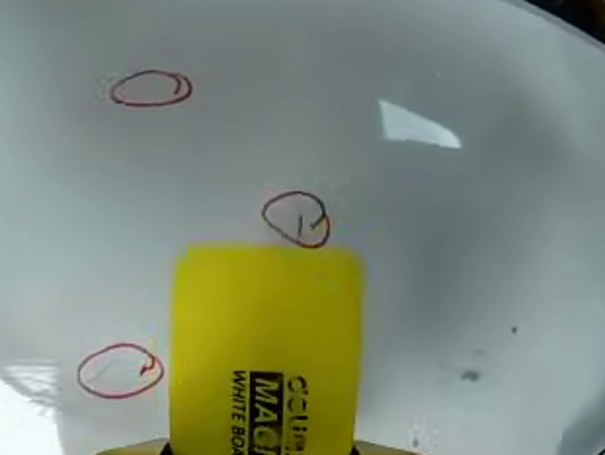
Compute the depth of the surface at [354, 409] in camera coordinates. I need it in meters. A rough figure will do. Use a full sentence. Answer: The distance from the camera to the surface at [354, 409] is 0.09 m.
Tell me the distance between the camera and the surface at [28, 448]. I need it in meters. A rough figure will do. Use a full sentence. Answer: Looking through the camera, the surface at [28, 448] is about 0.16 m away.
Which is nearest the camera out of the surface at [108, 237] and the surface at [481, 16]? Use a full sentence. Answer: In the comparison between the surface at [108, 237] and the surface at [481, 16], the closer to the camera is the surface at [108, 237].
Pick the farther one: the surface at [159, 278] or the surface at [564, 200]. Use a full sentence. Answer: Of the surface at [159, 278] and the surface at [564, 200], the one sitting further away is the surface at [564, 200].
What's the depth of the surface at [209, 416] in this frame, in meters? A rough figure will do. Use a full sentence. Answer: Measured from the camera, the surface at [209, 416] is 0.09 m away.
